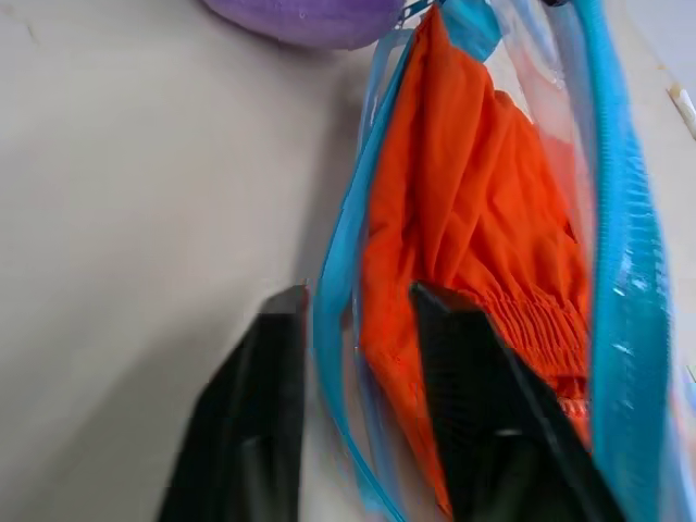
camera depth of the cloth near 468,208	149 mm
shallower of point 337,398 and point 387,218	point 337,398
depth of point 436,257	141 mm
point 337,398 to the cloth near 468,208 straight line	78 mm
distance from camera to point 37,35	146 mm
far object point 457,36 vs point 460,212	point 457,36
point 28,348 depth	101 mm
